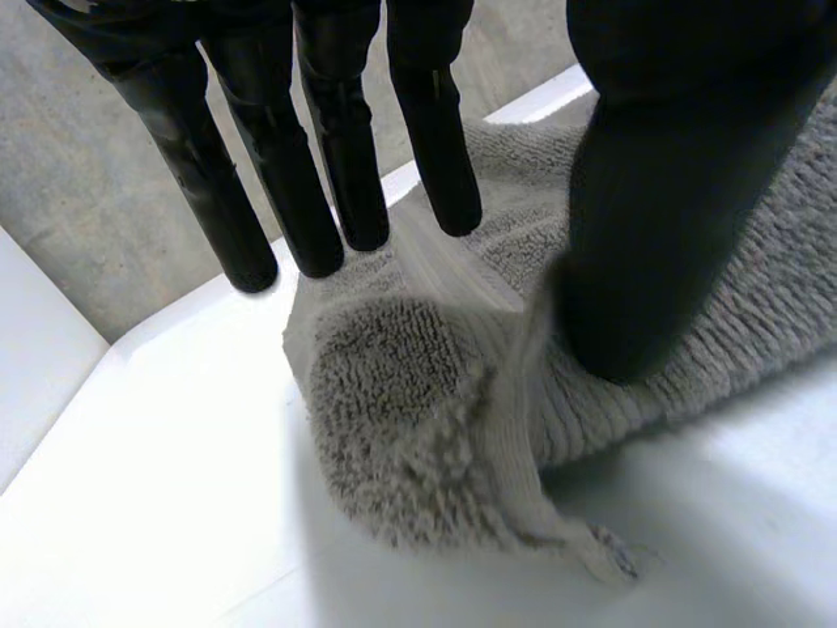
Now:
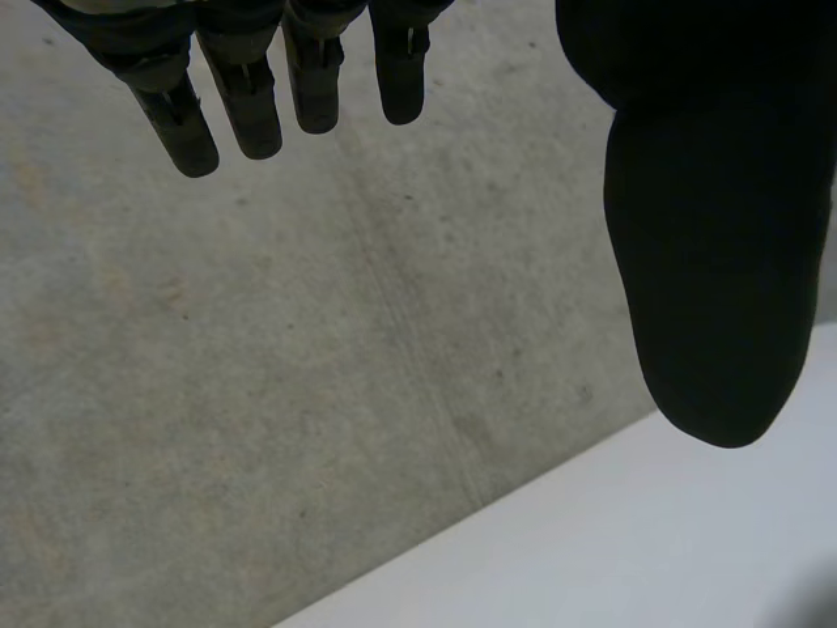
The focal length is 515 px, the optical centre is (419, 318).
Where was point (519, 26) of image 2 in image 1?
out of view
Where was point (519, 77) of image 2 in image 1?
out of view
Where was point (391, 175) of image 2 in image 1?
out of view
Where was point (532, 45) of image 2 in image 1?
out of view
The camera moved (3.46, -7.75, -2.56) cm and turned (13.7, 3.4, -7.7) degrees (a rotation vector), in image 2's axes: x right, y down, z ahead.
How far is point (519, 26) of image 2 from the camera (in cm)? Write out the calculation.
Same point in image 1: out of view, so can't triangulate
Depth by eye ≈ 79.6 cm
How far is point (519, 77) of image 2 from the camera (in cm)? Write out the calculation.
Same point in image 1: out of view, so can't triangulate
Depth by eye ≈ 78.4 cm
